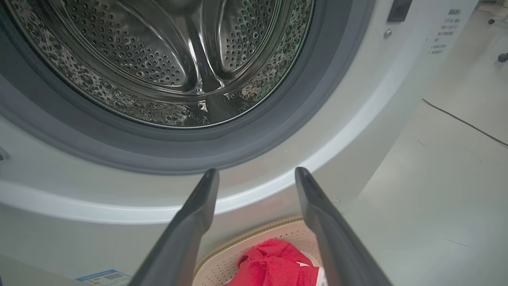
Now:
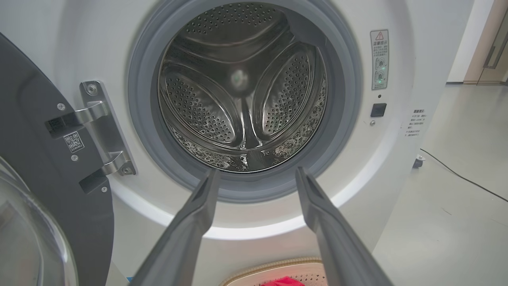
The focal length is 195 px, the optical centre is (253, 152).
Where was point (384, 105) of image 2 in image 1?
[408, 1]
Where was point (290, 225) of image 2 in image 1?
[271, 187]
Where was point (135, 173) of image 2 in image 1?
[5, 157]
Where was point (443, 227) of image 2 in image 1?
[414, 156]
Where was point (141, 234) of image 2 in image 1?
[63, 237]
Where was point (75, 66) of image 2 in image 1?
out of view
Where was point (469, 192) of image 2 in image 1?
[439, 120]
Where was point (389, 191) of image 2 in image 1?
[388, 132]
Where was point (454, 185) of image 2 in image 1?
[425, 114]
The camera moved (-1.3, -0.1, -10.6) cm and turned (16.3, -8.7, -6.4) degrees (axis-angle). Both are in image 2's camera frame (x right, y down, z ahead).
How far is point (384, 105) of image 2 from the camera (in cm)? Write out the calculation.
Same point in image 1: (408, 1)
Lens distortion: too large to triangulate
Depth by eye ≈ 27.1 cm
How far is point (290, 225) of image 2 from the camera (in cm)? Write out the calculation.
Same point in image 1: (271, 187)
Lens distortion: small
Corrected for the turn = (271, 187) rotated by (-16.3, 8.7, 6.4) degrees = (297, 255)
Parallax in y = 255 − 225 = 30 px
Pixels from centre = 255 − 152 = 103 px
Depth = (focal length × move down − pixels from centre × move ahead) ÷ parallax = (195 × (-0.1) − 103 × (-10.6)) ÷ 30 = (-19.5 − (-1091.8)) ÷ 30 = 1072.3 ÷ 30 = 35.7 cm
